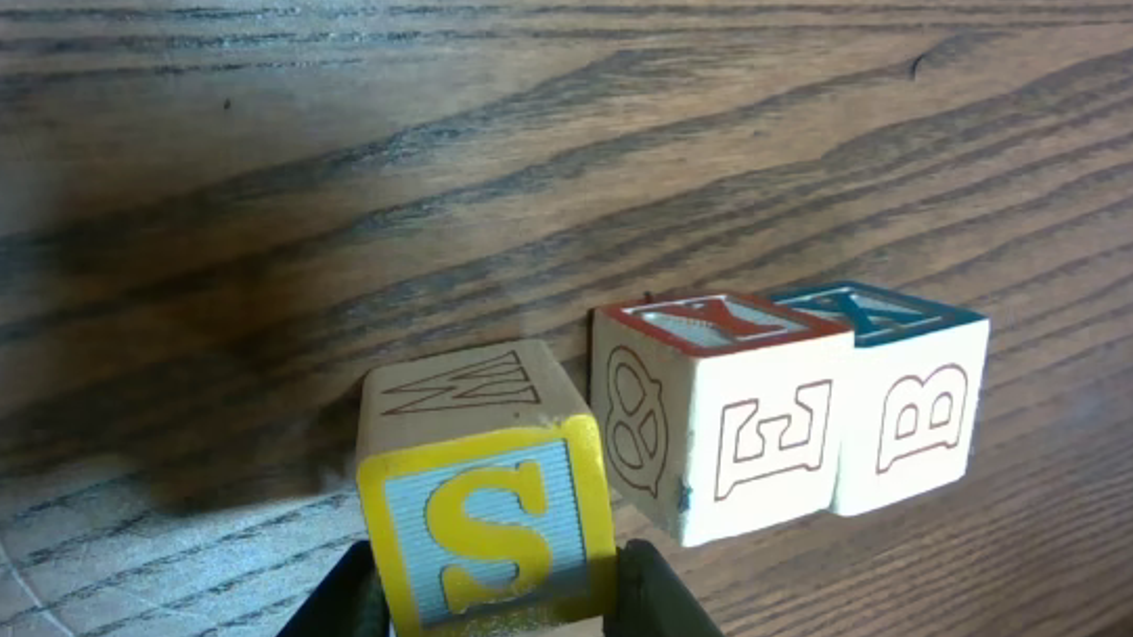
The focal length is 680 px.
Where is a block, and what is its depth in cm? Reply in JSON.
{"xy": [478, 449], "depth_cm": 8.1}
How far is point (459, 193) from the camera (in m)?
0.105
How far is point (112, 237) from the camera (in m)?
0.090
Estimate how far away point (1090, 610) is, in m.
0.215
